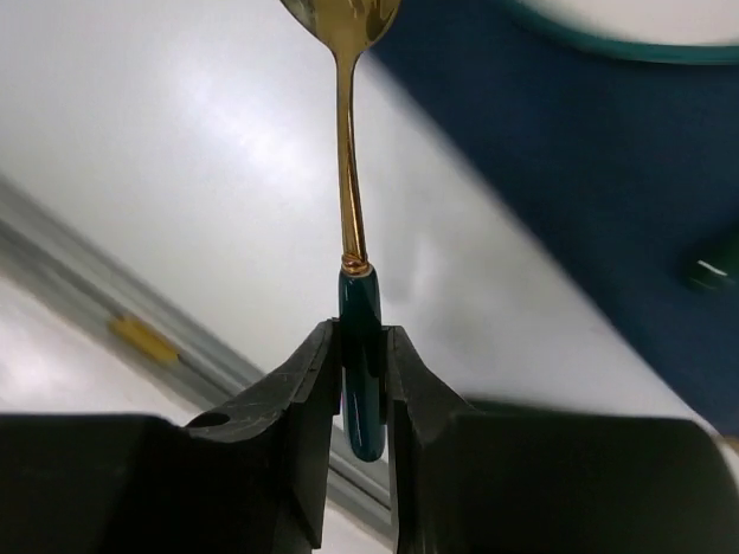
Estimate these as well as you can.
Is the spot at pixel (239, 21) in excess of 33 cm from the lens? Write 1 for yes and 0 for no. 0
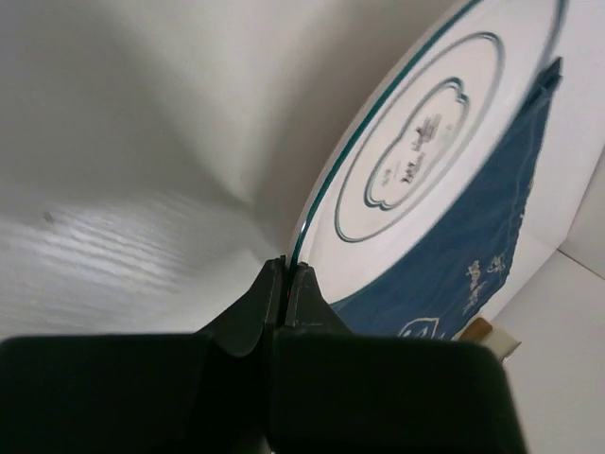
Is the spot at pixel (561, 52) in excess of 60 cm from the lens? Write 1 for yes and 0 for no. 0
